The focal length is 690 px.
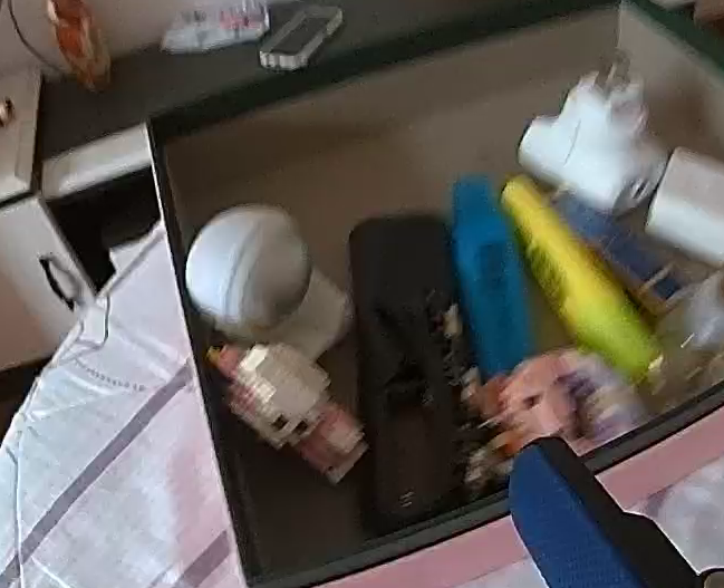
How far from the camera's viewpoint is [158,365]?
0.925 ft

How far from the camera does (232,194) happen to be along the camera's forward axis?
343 mm

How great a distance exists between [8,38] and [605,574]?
1275 mm

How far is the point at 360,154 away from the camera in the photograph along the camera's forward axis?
13.89 inches

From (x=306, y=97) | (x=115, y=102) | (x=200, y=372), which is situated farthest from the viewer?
(x=115, y=102)

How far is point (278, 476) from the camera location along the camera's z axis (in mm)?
230

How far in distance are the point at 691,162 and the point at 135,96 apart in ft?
3.151

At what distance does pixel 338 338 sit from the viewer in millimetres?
262

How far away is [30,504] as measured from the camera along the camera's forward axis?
0.790 ft

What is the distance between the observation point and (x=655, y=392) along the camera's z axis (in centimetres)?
21.7

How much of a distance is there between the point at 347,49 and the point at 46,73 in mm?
1027

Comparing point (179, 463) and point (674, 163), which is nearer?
point (179, 463)

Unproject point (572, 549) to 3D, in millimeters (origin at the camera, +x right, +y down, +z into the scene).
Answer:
(33, 38, 96)

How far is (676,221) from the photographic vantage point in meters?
0.273

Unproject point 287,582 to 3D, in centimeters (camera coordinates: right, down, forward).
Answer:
(-1.7, 7.5, 16.8)

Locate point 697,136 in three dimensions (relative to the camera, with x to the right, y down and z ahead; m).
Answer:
(0.182, -0.078, 0.329)

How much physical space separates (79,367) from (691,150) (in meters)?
0.318

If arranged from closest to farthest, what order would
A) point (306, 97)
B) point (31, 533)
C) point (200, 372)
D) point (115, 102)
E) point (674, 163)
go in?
point (200, 372) → point (31, 533) → point (674, 163) → point (306, 97) → point (115, 102)

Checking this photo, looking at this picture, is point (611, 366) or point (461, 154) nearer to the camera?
point (611, 366)

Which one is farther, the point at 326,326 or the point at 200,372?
the point at 326,326

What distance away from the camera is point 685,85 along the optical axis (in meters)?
0.332

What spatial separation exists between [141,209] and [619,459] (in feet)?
3.128

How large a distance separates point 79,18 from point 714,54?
100.9 cm
